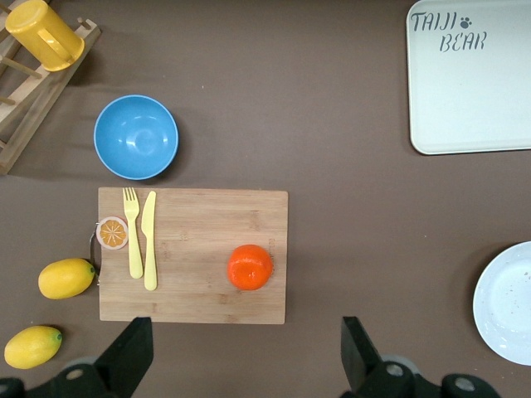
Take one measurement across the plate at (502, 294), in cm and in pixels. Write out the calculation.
True size: about 18.8 cm
Edges: (501, 253), (501, 356)
Size in the image = 356 - 253 = 103 px
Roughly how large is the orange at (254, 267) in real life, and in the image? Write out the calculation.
True size: about 7.2 cm
Edges: (227, 267), (272, 267)
Size in the image = 272 - 227 = 45 px
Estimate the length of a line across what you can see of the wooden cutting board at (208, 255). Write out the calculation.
True size: about 32.3 cm
Edges: (101, 253), (285, 258)
Size in the image = sqrt((285 - 101)^2 + (258 - 253)^2) = 184 px
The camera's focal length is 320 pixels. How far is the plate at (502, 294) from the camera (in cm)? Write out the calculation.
Distance = focal length * true size / size in the image = 320 * 18.8 / 103 = 58.4 cm
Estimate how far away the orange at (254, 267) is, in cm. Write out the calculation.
Distance = focal length * true size / size in the image = 320 * 7.2 / 45 = 51.2 cm
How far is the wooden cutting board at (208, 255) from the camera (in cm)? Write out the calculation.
Distance = focal length * true size / size in the image = 320 * 32.3 / 184 = 56.2 cm
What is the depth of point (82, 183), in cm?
56.7
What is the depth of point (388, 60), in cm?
56.5
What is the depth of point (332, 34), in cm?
56.1
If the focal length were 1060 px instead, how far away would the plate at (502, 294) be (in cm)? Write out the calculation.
Distance = focal length * true size / size in the image = 1060 * 18.8 / 103 = 193.5 cm
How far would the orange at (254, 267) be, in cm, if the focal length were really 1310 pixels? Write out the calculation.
Distance = focal length * true size / size in the image = 1310 * 7.2 / 45 = 209.6 cm
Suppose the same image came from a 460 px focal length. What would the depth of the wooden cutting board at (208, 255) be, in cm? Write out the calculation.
Distance = focal length * true size / size in the image = 460 * 32.3 / 184 = 80.7 cm
